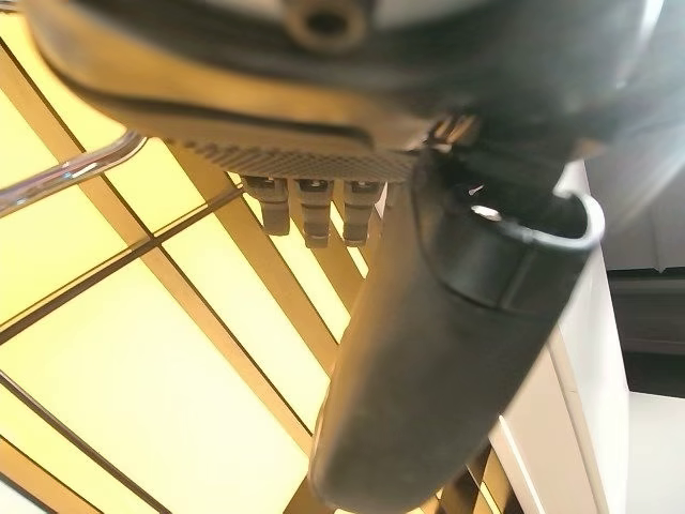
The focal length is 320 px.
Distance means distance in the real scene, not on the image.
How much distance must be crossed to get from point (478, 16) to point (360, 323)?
0.180ft

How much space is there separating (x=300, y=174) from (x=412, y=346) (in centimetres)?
5.0

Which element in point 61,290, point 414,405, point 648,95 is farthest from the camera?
point 61,290

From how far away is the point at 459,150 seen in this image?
2.23 inches

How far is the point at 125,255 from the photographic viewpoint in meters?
0.495

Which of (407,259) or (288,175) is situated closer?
(407,259)

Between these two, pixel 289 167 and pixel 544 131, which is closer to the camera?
pixel 544 131

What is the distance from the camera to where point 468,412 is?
0.218ft

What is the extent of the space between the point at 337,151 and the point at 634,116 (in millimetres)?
48

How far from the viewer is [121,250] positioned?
49.1 cm

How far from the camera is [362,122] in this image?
2.13 inches

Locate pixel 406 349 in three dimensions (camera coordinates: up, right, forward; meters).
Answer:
(-0.015, 0.009, 0.063)

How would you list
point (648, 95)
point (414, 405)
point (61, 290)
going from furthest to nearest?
1. point (61, 290)
2. point (414, 405)
3. point (648, 95)

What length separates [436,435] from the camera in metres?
0.070

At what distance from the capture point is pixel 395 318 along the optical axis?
6.2 cm

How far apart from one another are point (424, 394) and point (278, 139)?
5.7cm

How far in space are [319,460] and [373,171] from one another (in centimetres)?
7.6

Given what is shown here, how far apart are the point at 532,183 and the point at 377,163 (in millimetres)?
30

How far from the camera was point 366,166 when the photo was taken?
7.2 centimetres

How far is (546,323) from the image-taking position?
5.6cm

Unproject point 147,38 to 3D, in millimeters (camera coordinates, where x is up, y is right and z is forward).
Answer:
(30, -28, 42)

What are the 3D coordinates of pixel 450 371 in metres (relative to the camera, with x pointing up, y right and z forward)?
(-0.019, 0.018, 0.062)

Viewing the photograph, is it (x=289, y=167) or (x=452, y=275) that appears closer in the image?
(x=452, y=275)
